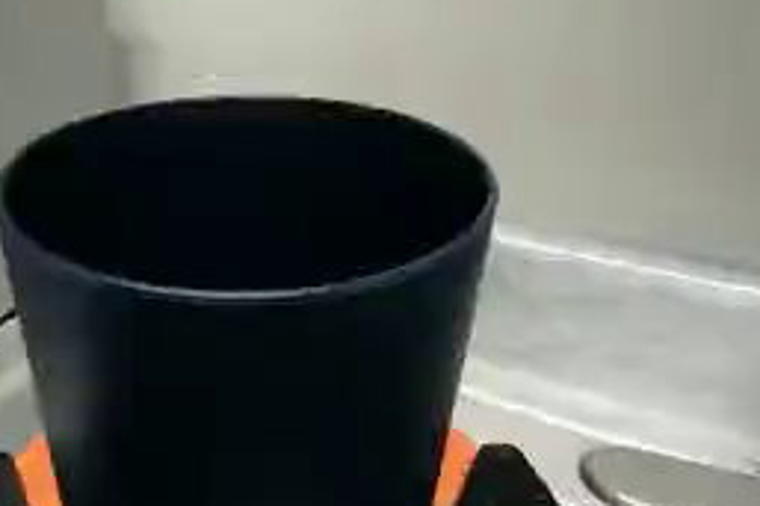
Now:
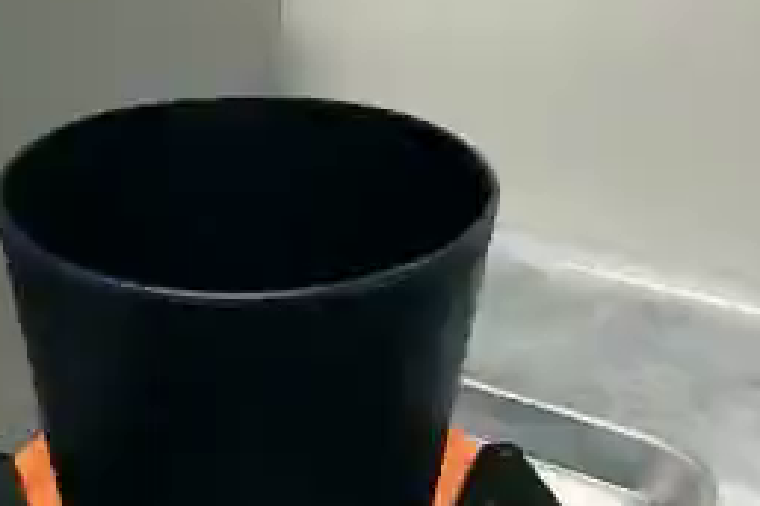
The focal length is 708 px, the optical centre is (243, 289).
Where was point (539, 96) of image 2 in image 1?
[302, 79]
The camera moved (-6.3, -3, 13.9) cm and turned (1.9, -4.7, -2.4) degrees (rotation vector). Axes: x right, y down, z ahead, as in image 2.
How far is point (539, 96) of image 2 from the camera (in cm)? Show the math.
Match in image 1: (302, 79)
Lens distortion: small
With the camera's turn undone = (302, 79) rotated by (-1.9, 4.7, 2.4) degrees = (368, 106)
Parallax in x = 368 - 539 = -171 px
Pixels from centre = 368 - 243 = 125 px
Depth = (focal length * move right - pixels from centre * move ahead) / parallax = (708 * (-6.3) - 125 * 13.9) / (-171) = (-4460.4 - 1737.5) / (-171) = -6197.9 / (-171) = 36.2 cm
